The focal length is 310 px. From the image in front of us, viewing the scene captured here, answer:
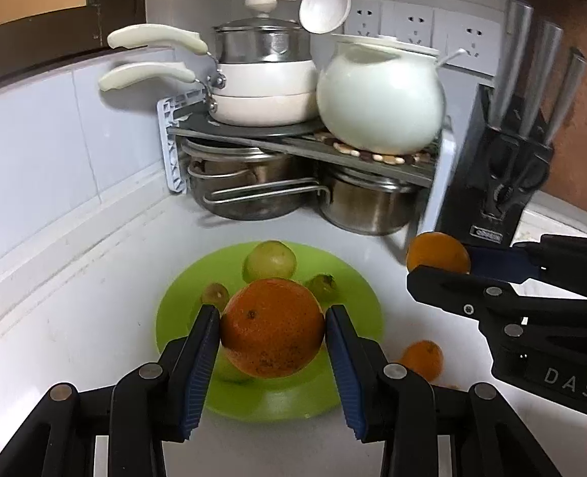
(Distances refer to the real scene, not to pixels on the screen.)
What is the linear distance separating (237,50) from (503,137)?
331 mm

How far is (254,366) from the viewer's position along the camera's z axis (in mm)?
106

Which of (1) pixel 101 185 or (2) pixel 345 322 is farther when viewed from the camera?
(1) pixel 101 185

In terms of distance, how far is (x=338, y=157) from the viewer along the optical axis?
337 mm

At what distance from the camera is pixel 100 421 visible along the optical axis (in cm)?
5.7

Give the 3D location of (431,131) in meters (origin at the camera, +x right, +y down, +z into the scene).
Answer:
(0.154, -0.116, 0.307)

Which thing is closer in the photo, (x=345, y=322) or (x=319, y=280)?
(x=345, y=322)

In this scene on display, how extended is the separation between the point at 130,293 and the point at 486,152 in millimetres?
419

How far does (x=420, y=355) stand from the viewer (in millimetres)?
242

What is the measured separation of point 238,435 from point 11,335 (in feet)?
0.952

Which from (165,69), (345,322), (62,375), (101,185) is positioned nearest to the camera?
(345,322)

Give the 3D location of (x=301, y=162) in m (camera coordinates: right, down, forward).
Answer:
(0.012, -0.105, 0.426)

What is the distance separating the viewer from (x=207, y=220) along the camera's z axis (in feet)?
1.469

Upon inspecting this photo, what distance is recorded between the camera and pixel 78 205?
1.172 feet

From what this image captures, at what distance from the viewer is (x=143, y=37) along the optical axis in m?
0.284

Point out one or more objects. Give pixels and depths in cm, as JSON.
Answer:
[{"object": "white pot", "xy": [380, 101], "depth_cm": 28.5}, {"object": "black knife block", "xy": [500, 183], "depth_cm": 28.1}, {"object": "pot rack", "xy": [301, 142], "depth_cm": 36.5}, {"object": "green plate", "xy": [357, 295], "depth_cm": 32.0}]

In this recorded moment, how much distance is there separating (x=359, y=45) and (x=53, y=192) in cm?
40.3

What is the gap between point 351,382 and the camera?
0.079 metres
